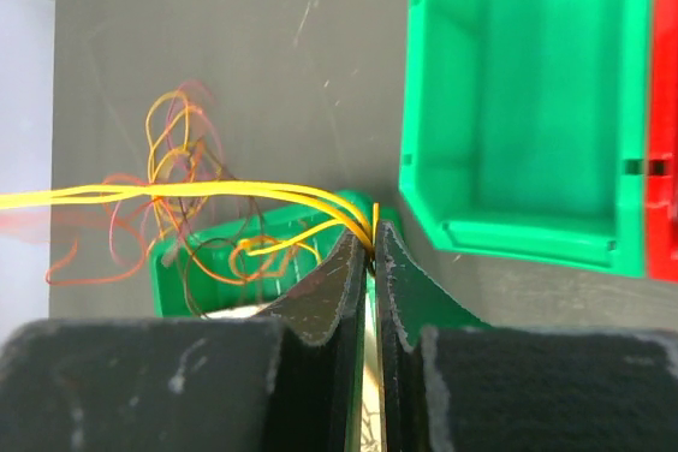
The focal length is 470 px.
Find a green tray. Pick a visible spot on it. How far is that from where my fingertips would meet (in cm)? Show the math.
Where the fingertips would meet: pixel (372, 231), depth ≈ 14.9 cm
Green tray: pixel (527, 61), depth ≈ 30.4 cm
Forward = object depth − fingertip depth = 30.4 − 14.9 = 15.5 cm
Right of the fingertips ≈ 9.6 cm
Down from the fingertips ≈ -8.8 cm
Distance = √(forward² + right² + down²) = √(15.5² + 9.6² + (-8.8)²) = 20.2 cm
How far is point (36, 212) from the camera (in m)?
0.694
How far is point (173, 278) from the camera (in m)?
0.427
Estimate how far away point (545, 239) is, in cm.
25.5
